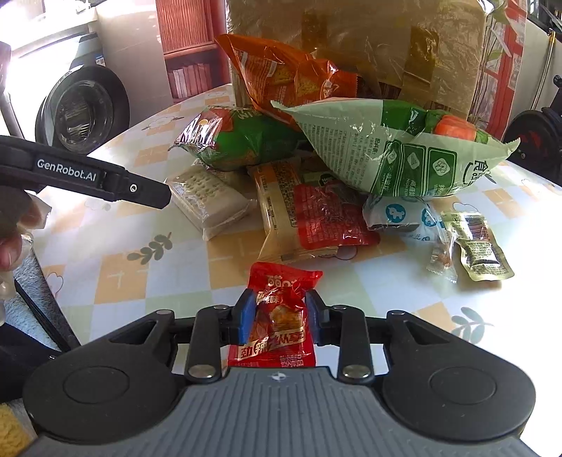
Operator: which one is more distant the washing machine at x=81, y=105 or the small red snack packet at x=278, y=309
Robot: The washing machine is further.
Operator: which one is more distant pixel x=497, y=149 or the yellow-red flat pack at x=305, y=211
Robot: The yellow-red flat pack at x=305, y=211 is further.
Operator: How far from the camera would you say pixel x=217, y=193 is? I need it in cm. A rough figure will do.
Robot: 23 centimetres or so.
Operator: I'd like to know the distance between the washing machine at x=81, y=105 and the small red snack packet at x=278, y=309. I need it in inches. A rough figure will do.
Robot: Somewhere around 53 inches.
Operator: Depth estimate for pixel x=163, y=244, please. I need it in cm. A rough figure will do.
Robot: It's about 22 centimetres away.
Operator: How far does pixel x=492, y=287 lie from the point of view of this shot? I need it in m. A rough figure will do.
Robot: Looks like 0.16 metres.
